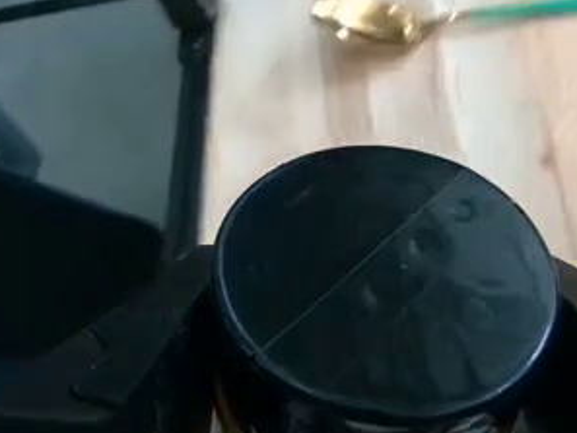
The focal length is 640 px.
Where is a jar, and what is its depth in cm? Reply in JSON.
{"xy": [383, 319], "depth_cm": 7.7}
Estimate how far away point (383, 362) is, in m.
0.073
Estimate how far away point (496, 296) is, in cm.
7.9
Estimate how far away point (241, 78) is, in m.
0.393
